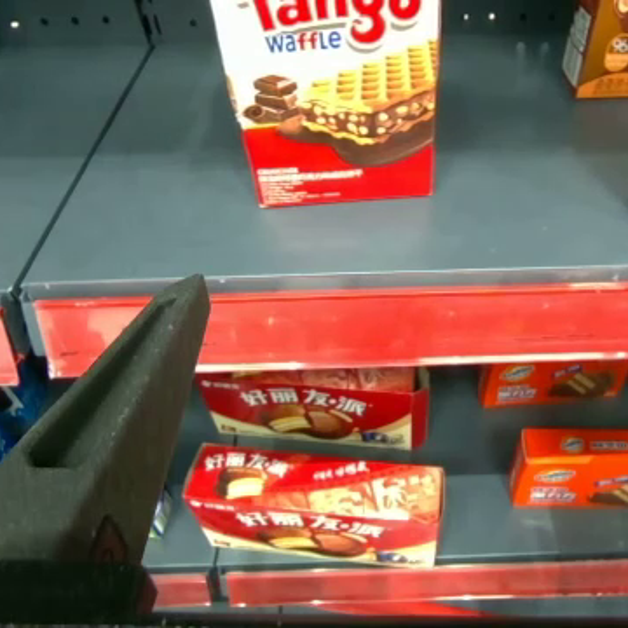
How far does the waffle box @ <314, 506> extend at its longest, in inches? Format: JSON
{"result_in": 9.1}
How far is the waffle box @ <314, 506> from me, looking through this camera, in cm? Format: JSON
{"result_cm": 50.1}
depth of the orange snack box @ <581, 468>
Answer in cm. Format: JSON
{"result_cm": 55.8}
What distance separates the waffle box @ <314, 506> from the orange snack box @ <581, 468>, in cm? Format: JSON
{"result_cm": 26.2}
